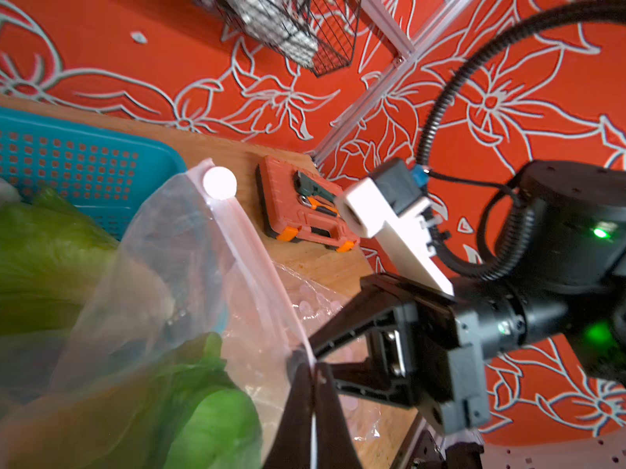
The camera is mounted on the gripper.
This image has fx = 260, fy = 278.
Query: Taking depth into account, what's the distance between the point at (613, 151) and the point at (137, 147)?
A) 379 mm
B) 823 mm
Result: B)
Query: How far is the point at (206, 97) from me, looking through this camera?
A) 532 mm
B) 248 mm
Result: A)
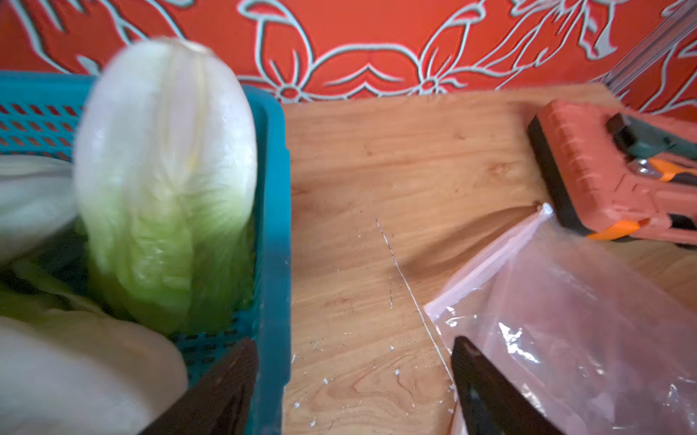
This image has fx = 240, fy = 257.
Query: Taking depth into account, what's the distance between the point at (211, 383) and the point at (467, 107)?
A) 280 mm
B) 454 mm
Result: B)
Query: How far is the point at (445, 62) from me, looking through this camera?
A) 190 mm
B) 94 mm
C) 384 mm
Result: C)
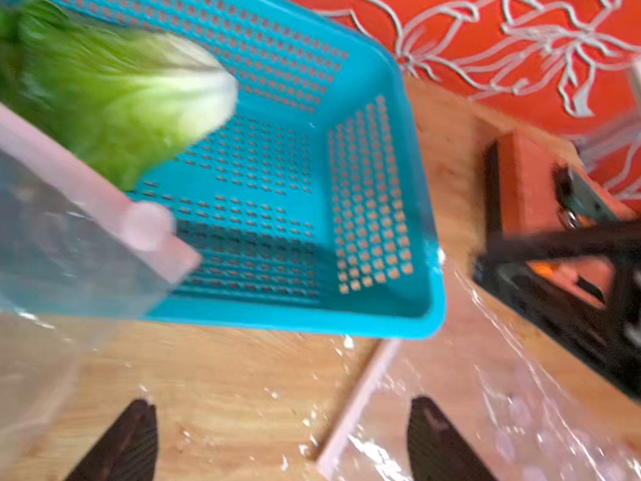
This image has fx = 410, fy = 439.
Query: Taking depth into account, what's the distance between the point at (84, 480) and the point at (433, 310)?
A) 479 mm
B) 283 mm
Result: B)
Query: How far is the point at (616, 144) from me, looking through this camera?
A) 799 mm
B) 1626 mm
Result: A)
